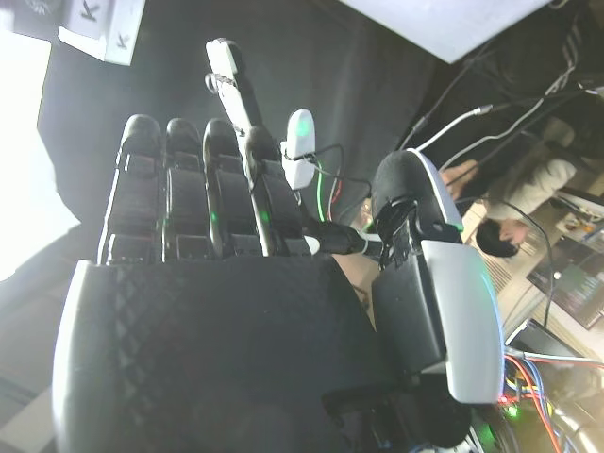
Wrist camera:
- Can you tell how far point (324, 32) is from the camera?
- 73.8 cm, roughly.
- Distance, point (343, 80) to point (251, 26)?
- They're about 27.0 cm apart.
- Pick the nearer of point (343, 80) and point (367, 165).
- Point (343, 80), I think.
